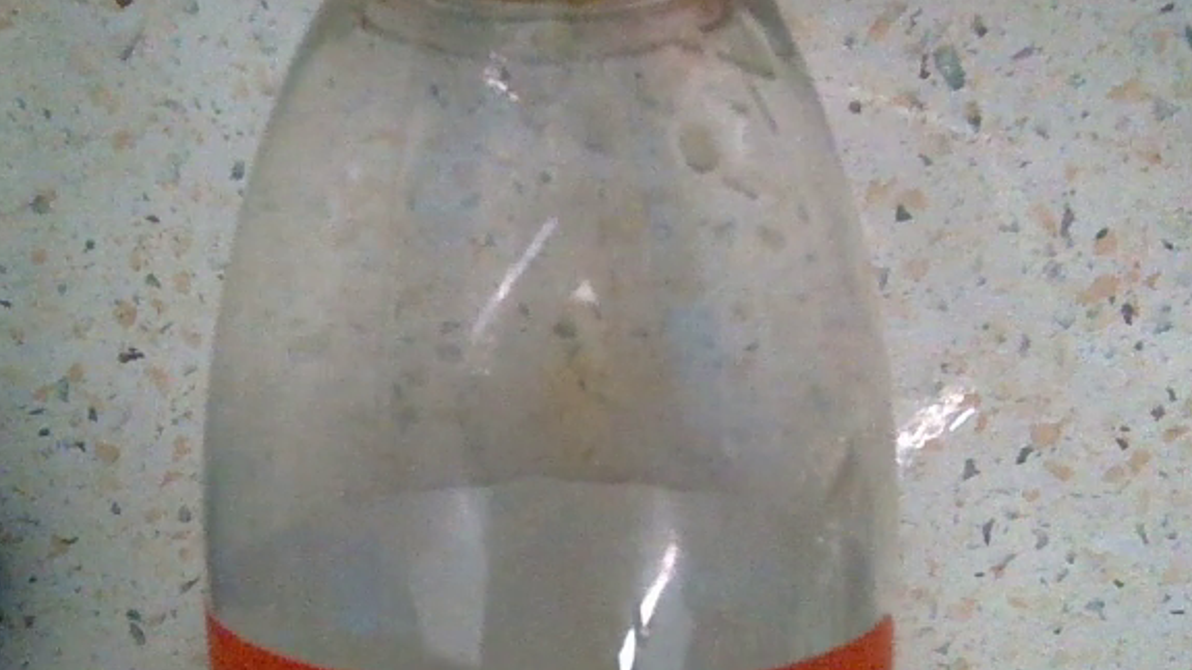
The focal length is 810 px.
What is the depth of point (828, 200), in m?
0.093
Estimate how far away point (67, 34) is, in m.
0.090
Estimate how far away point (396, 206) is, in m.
0.090
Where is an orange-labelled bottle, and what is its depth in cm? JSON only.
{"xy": [548, 556], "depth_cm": 5.6}
